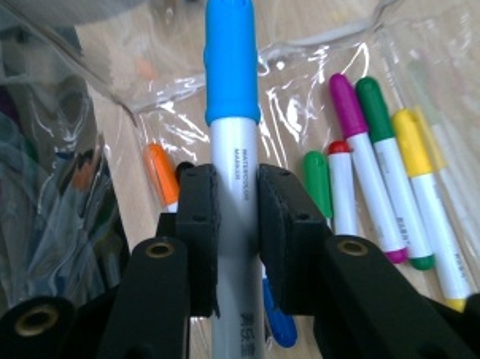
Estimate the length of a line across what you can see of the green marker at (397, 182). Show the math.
True span ≈ 13.2 cm
Endpoints: (364, 79), (425, 269)
Span in the image = √((425 − 364)² + (269 − 79)²) = 200 px
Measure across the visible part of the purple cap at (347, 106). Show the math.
True span ≈ 4.5 cm
Endpoints: (337, 73), (356, 134)
Span in the image = √((356 − 337)² + (134 − 73)²) = 64 px
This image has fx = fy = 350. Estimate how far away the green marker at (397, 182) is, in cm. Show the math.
Depth = focal length × true span ÷ span in the image = 350 × 13.2 ÷ 200 = 23.1 cm
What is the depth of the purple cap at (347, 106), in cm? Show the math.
Depth = focal length × true span ÷ span in the image = 350 × 4.5 ÷ 64 = 24.6 cm
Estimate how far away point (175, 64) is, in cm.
26.9
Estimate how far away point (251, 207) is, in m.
0.107
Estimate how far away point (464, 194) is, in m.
0.236
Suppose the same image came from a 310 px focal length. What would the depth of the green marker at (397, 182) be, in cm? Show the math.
Depth = focal length × true span ÷ span in the image = 310 × 13.2 ÷ 200 = 20.5 cm
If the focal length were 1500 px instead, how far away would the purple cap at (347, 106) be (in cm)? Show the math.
Depth = focal length × true span ÷ span in the image = 1500 × 4.5 ÷ 64 = 105.5 cm
